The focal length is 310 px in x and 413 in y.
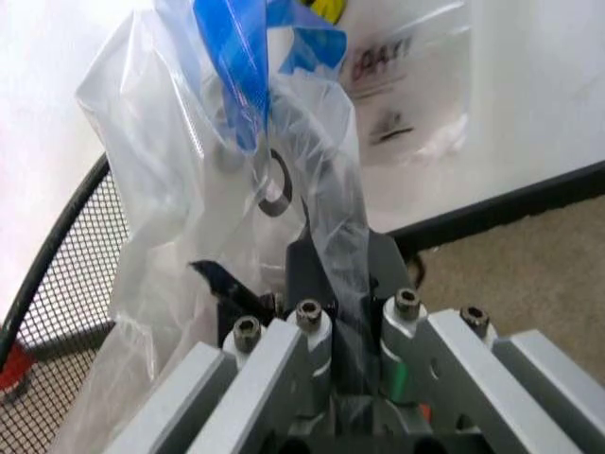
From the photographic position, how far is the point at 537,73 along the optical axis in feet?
1.295

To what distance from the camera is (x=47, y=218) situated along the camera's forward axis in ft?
1.674

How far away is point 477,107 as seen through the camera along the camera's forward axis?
0.417m

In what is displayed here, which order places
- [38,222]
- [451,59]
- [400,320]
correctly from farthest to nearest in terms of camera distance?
[38,222] > [451,59] > [400,320]

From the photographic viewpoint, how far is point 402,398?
92mm

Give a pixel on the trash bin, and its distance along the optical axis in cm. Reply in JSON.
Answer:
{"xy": [67, 285], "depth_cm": 60.1}

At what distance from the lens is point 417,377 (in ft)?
0.282

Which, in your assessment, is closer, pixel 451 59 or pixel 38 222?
pixel 451 59

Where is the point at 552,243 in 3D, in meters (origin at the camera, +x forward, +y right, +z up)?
(0.472, 0.392, -0.016)

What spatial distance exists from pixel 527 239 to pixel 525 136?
129 mm

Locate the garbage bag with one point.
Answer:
[188, 190]

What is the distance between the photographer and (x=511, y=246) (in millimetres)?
493

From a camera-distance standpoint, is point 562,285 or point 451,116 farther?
point 562,285

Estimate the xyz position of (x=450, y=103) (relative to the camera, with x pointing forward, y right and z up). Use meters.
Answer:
(0.336, 0.166, 0.104)

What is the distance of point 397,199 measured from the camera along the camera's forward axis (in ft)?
1.611

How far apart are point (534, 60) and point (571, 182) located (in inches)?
7.41

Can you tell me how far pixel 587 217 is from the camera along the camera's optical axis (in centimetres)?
47.6

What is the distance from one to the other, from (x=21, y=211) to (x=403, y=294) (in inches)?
25.26

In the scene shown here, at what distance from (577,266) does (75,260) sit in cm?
82.8
